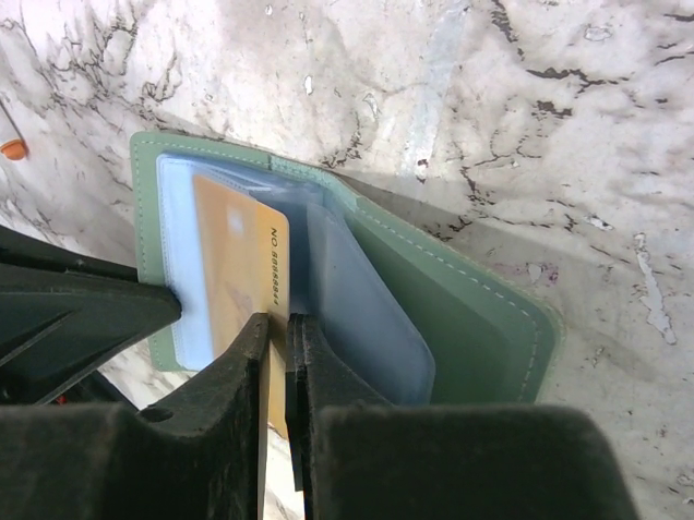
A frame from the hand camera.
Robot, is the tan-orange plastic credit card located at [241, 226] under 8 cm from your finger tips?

Yes

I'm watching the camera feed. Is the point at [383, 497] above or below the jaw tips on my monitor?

In the image, the point at [383, 497] is below the jaw tips.

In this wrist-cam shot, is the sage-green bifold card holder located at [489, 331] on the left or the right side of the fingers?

Right, I think.

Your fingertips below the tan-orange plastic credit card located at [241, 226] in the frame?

Yes.

